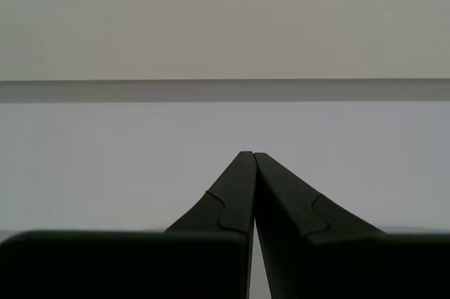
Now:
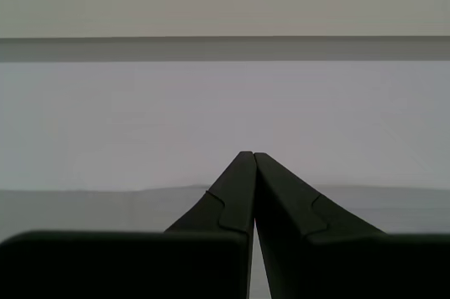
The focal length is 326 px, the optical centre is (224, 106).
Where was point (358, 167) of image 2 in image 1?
[360, 204]
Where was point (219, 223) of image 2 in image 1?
on the gripper
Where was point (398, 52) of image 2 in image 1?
[395, 91]
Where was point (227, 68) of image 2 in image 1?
[227, 106]
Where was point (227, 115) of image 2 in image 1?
[227, 152]
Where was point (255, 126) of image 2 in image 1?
hidden
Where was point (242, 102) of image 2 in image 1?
[242, 140]
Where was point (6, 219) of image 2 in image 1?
hidden
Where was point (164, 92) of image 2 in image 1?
[164, 130]
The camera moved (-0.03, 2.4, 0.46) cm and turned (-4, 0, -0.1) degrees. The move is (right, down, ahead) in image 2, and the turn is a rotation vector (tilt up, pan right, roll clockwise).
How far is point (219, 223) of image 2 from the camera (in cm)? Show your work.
In image 1: it moves with the camera, so can't triangulate
Depth ~ 6.0 cm
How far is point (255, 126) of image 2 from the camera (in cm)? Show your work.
In image 1: hidden, so can't triangulate
Depth ~ 52.0 cm
